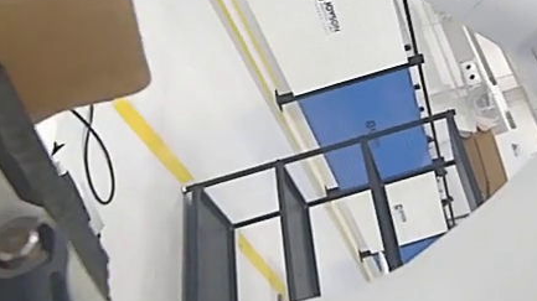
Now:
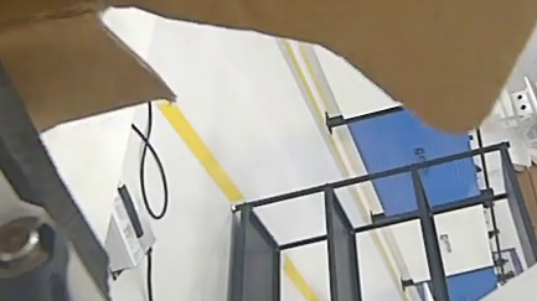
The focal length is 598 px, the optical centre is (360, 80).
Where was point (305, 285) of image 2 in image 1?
[261, 261]
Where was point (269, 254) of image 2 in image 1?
[223, 233]
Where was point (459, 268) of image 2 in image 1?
[414, 236]
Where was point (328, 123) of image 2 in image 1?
[277, 100]
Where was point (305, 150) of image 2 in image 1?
[255, 128]
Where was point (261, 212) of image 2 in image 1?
[212, 192]
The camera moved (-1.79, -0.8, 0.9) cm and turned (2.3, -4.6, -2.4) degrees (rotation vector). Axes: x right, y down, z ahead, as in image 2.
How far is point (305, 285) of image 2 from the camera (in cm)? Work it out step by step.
Match in image 1: (261, 261)
Lens distortion: small
With the camera's turn undone = (261, 261) rotated by (-2.3, 4.6, 2.4) degrees = (301, 282)
Shift in x = 301 - 305 = -4 px, too small to triangulate
Estimated depth ~ 283.0 cm
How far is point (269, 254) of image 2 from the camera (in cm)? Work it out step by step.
Match in image 1: (223, 233)
Lens distortion: small
With the camera's turn undone = (223, 233) rotated by (-2.3, 4.6, 2.4) degrees = (265, 251)
Shift in x = 265 - 269 = -4 px, too small to triangulate
Estimated depth ~ 238.0 cm
